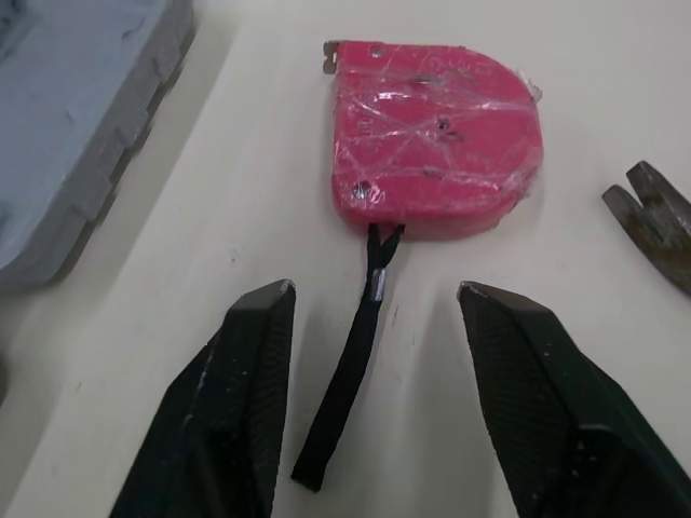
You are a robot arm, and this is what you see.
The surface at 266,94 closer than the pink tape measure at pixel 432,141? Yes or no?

No.

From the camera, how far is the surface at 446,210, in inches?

4 in, roughly.

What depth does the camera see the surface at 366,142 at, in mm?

Roughly 121 mm from the viewpoint.

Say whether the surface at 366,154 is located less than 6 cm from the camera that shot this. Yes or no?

No.

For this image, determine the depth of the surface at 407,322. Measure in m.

I'd estimate 0.11 m.

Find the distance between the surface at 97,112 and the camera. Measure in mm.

114 mm or so.

